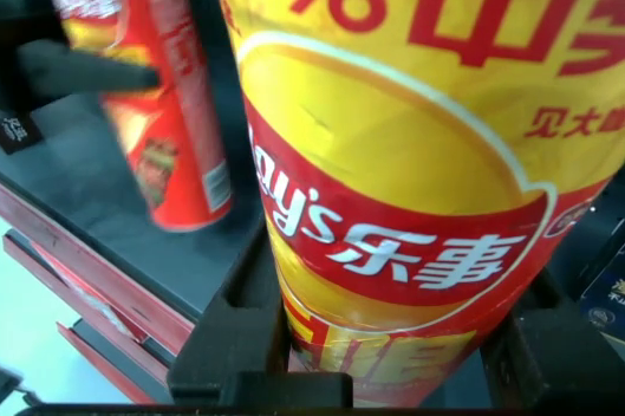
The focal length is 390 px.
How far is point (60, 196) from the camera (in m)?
0.417
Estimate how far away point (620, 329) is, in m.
0.303
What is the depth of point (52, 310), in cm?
119.0
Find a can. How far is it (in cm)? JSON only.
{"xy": [131, 25], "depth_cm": 21.0}
